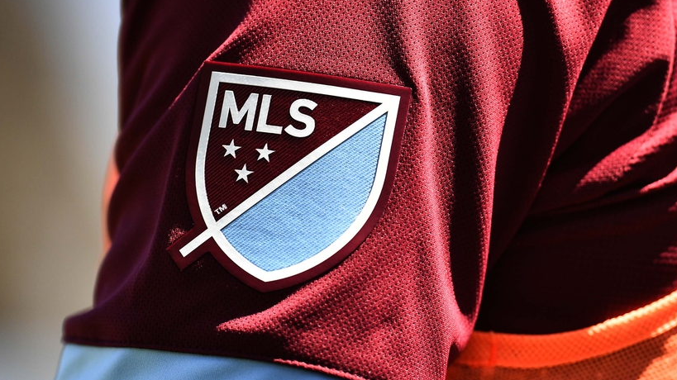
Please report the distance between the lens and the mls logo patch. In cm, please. 32.2
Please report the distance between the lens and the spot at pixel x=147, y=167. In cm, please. 35.3
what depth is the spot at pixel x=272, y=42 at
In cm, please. 32.5
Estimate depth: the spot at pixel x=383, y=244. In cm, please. 32.1
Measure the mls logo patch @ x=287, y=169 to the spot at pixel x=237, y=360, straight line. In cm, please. 6.5
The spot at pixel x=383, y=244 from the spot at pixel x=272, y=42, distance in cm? 7.8
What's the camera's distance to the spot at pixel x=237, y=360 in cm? 31.5
